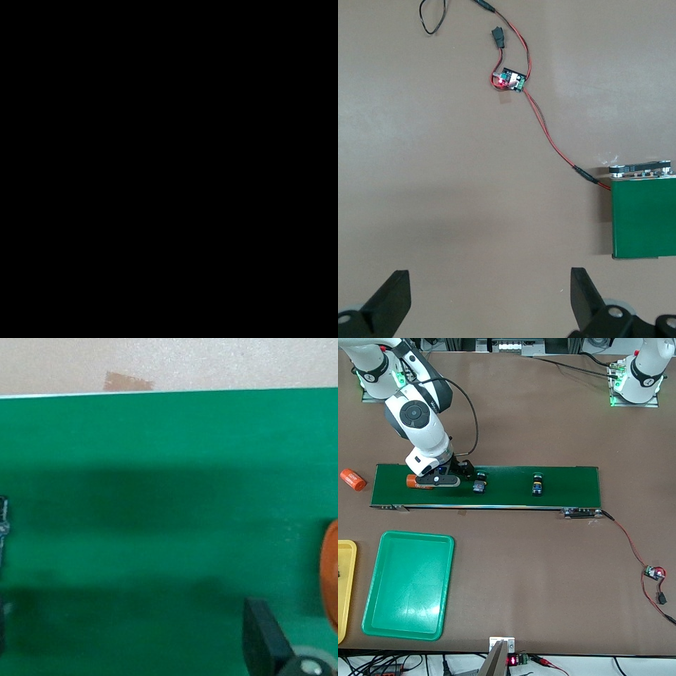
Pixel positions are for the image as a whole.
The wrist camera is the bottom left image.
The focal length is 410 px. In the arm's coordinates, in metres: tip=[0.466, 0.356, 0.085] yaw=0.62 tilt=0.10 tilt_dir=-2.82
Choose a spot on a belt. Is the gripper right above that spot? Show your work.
Belt: at (151, 459)
Spot straight below the gripper: (134, 587)
Error right in the image ~ 0.008 m
Error up in the image ~ 0.058 m
Image right, in the arm's axes = (cos(yaw), sin(yaw)) = (cos(0.62), sin(0.62)) = (0.814, 0.581)
Image up, in the arm's axes = (-sin(yaw), cos(yaw)) = (-0.581, 0.814)
Move = error right * image right + error up * image up = 0.008 * (0.814, 0.581) + 0.058 * (-0.581, 0.814) = (-0.027, 0.052) m
Goal = tip + move = (0.466, 0.356) + (-0.027, 0.052) = (0.439, 0.408) m
Length of the move = sqrt((-0.027)**2 + 0.052**2) = 0.059 m
Lined up (within 0.02 m)? 0.059 >= 0.02, so no
